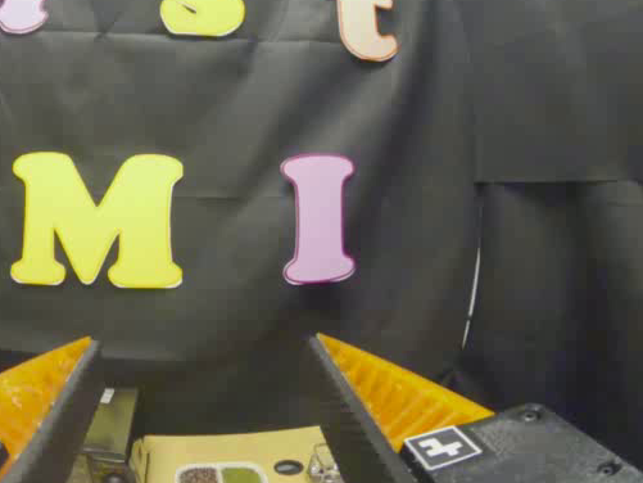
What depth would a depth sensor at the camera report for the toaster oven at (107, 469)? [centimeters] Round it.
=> 39
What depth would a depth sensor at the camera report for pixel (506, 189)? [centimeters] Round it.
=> 91
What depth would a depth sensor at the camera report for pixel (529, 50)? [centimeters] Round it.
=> 78
